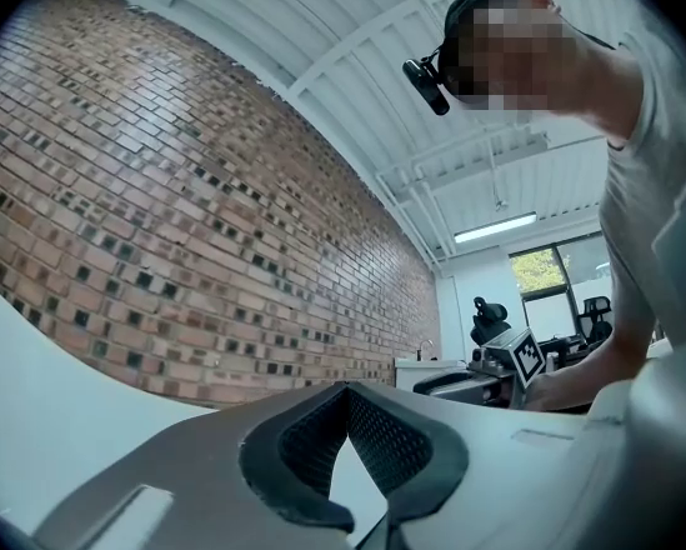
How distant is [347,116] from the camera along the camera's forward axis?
5.236 feet

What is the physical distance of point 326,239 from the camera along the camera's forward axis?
1.142 m

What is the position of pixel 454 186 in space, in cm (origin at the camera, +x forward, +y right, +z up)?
(203.2, 137.0, 109.6)

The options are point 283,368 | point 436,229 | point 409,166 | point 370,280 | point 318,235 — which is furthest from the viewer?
point 436,229

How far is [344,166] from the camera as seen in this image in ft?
5.142

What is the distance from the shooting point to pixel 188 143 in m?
0.566

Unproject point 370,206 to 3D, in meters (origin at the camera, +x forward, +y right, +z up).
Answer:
(1.784, 0.269, 0.668)

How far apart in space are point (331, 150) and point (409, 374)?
6.510ft

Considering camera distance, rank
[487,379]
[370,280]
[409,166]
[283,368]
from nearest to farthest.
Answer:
[487,379] → [283,368] → [370,280] → [409,166]

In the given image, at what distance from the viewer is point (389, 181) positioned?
2.165 metres

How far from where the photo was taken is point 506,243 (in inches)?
108.29

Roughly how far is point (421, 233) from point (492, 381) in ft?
10.123

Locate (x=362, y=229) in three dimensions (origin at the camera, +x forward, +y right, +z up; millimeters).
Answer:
(1539, 166, 379)

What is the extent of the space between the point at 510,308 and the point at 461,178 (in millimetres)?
2148

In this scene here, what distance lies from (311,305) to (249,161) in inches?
31.29

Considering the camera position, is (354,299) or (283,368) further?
(354,299)

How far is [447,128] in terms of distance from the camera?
153.6 cm

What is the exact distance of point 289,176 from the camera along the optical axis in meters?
1.005

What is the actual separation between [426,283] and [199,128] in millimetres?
3070

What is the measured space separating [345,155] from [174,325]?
181.3 centimetres

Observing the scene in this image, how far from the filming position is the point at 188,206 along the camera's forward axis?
21.88 inches

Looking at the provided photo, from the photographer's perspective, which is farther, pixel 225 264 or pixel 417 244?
pixel 417 244

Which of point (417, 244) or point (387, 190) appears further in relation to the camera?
point (417, 244)
